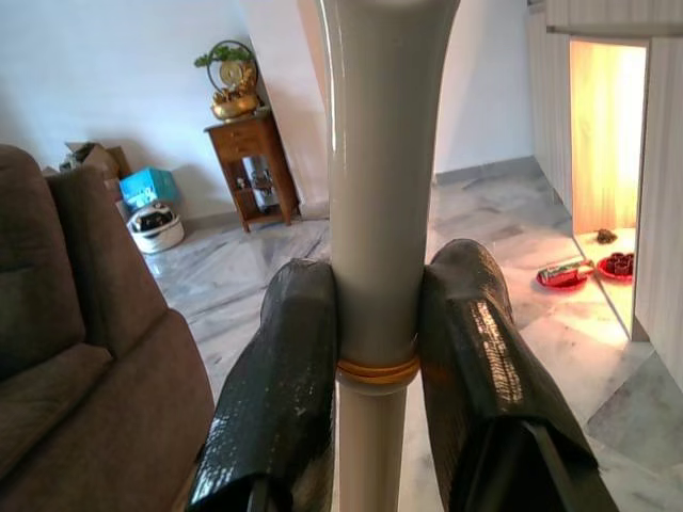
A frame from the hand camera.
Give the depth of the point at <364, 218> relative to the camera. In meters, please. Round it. The point at <364, 218> sits about 0.08m away.
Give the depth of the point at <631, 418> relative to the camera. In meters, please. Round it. The point at <631, 418> sits about 1.04m away.
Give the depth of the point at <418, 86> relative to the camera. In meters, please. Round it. The point at <418, 86> sits about 0.07m away.
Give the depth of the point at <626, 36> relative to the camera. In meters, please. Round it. The point at <626, 36> sits about 1.05m away.
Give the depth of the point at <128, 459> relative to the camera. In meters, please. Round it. The point at <128, 459> sits about 0.92m away.
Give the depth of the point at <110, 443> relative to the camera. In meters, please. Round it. The point at <110, 443> sits about 0.88m away.
